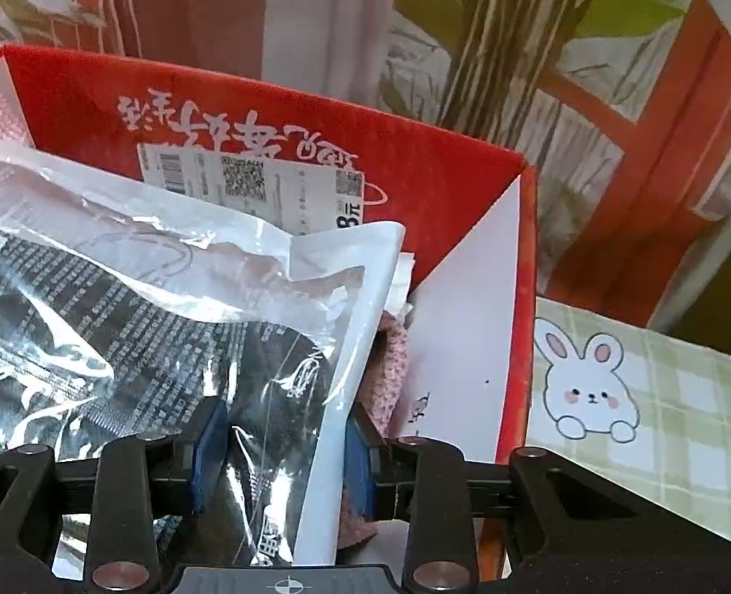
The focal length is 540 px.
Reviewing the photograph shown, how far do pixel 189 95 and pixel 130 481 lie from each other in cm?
22.1

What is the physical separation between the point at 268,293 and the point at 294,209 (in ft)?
0.430

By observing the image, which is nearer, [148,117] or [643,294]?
[148,117]

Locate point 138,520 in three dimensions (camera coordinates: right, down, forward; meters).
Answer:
(-0.030, 0.030, 0.064)

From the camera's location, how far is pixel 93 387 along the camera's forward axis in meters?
0.139

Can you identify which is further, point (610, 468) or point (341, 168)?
point (610, 468)

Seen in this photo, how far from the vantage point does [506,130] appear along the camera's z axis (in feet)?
1.275

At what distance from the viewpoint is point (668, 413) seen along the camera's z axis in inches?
12.41

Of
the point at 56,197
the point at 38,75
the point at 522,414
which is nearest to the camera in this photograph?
the point at 522,414

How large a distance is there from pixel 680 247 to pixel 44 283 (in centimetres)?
40.9

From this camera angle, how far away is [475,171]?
0.788 ft

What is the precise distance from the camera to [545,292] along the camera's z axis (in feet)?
1.518

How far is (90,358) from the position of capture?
0.143 meters

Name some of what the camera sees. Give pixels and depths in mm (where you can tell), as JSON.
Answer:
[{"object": "open red cardboard box", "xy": [462, 172], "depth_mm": 243}, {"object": "dark garment", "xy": [74, 333], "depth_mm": 144}, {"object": "pink knitted cloth", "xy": [384, 362]}]

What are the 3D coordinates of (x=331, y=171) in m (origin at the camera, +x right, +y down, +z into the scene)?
(-0.016, -0.060, 0.258)

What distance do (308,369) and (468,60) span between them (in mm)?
297

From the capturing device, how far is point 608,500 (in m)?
0.076

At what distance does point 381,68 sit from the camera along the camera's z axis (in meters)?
0.379
